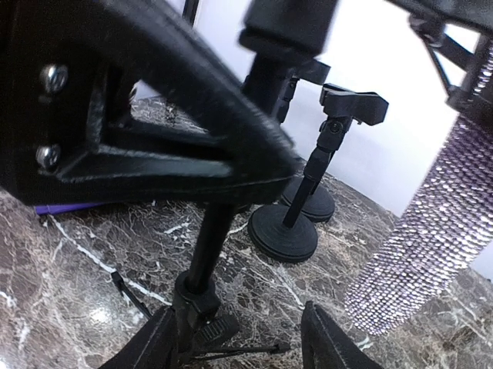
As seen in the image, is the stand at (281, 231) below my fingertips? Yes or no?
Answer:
No.
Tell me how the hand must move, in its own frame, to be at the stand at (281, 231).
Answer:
2.3 inches to the right, 5.0 inches down and 9.4 inches forward.
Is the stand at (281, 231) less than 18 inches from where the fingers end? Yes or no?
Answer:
Yes.
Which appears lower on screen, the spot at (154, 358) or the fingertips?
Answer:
The spot at (154, 358).
